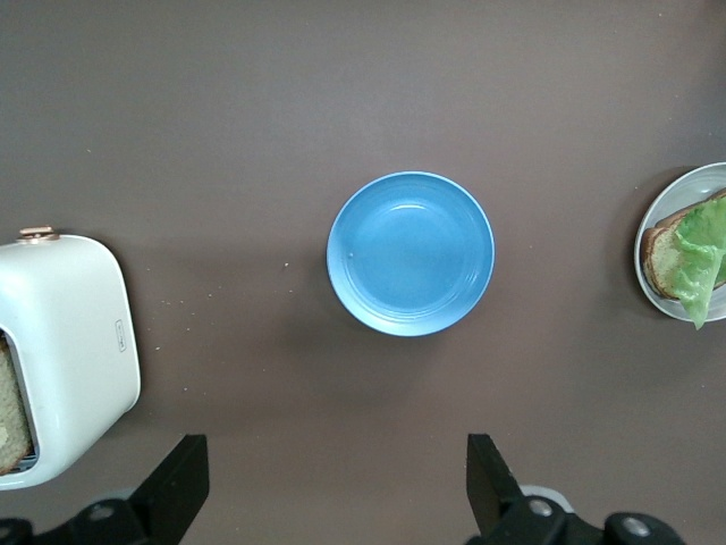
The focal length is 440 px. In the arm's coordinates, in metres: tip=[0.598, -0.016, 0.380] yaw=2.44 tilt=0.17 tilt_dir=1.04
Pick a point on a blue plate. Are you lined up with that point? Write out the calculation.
Blue plate: pixel (412, 239)
Going straight down, the gripper lands at: (348, 250)
Offset right in the image ~ 0.077 m
Offset up in the image ~ 0.013 m
Image right, in the arm's axes = (cos(yaw), sin(yaw)) = (cos(2.44), sin(2.44)) = (-0.764, 0.645)
Image up, in the arm's axes = (-sin(yaw), cos(yaw)) = (-0.645, -0.764)
Move = offset right * image right + offset up * image up = 0.077 * (-0.764, 0.645) + 0.013 * (-0.645, -0.764) = (-0.067, 0.040) m
New position = tip + move = (0.598, -0.016) + (-0.067, 0.040) = (0.531, 0.024) m
Length of the move = sqrt((-0.067)**2 + 0.040**2) = 0.078 m
Lined up (within 0.02 m)? 0.078 >= 0.02, so no
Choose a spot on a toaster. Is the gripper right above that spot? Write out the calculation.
Toaster: pixel (66, 326)
Going straight down, the gripper lands at: (348, 250)
Offset right in the image ~ -0.268 m
Offset up in the image ~ -0.042 m
Image right, in the arm's axes = (cos(yaw), sin(yaw)) = (cos(2.44), sin(2.44)) = (-0.764, 0.645)
Image up, in the arm's axes = (-sin(yaw), cos(yaw)) = (-0.645, -0.764)
Move = offset right * image right + offset up * image up = -0.268 * (-0.764, 0.645) + (-0.042) * (-0.645, -0.764) = (0.232, -0.141) m
New position = tip + move = (0.598, -0.016) + (0.232, -0.141) = (0.830, -0.157) m
Length of the move = sqrt(0.232**2 + (-0.141)**2) = 0.271 m
Lined up (within 0.02 m)? 0.271 >= 0.02, so no
